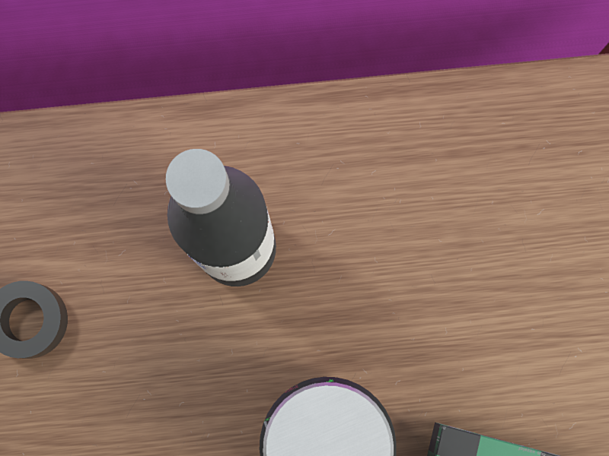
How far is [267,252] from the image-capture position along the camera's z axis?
585mm

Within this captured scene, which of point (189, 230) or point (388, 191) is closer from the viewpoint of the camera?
point (189, 230)

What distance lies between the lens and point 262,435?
0.52 metres

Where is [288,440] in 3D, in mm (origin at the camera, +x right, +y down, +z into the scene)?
(-9, 125, 501)

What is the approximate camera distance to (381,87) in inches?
26.46

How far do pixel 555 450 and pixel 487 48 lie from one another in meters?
0.48

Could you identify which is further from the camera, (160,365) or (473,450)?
(160,365)

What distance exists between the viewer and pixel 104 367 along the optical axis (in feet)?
2.09

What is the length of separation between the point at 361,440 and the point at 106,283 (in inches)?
9.79

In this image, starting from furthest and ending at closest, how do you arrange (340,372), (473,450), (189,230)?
(340,372)
(473,450)
(189,230)

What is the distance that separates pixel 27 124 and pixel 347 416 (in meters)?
0.35

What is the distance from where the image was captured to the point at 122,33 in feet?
2.65

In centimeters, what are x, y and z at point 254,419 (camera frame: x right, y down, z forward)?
(-3.7, 14.1, 62.9)

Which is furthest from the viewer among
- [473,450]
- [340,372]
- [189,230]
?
[340,372]

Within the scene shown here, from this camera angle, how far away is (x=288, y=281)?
646mm

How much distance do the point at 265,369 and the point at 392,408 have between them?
0.322 feet

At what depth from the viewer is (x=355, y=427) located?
1.647ft

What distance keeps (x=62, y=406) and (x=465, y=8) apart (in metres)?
0.52

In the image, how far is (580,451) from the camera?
623mm

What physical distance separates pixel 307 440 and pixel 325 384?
3.4 cm

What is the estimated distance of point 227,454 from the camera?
0.62 m

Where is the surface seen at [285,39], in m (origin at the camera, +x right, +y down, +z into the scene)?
(-0.019, -0.190, 0.858)
